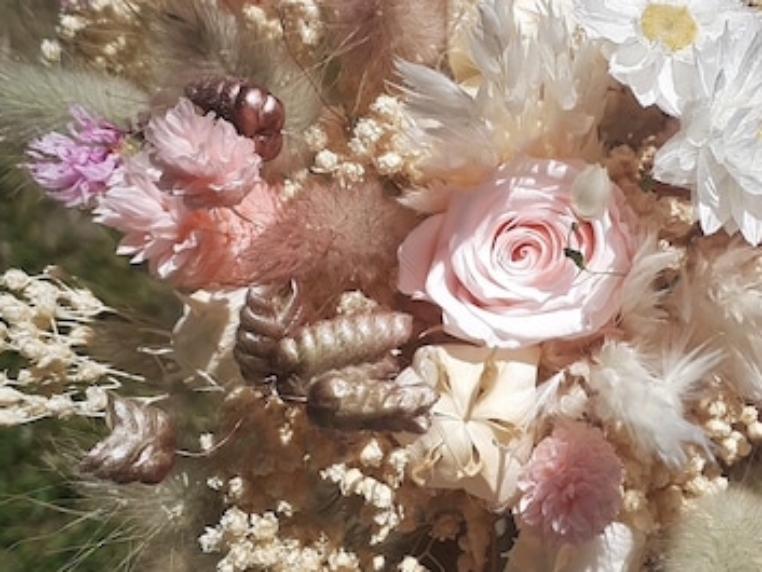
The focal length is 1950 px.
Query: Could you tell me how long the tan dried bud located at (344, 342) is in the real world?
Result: 24 mm
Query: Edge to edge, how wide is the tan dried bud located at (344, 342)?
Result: 9 mm
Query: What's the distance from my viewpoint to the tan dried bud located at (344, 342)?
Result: 350 mm
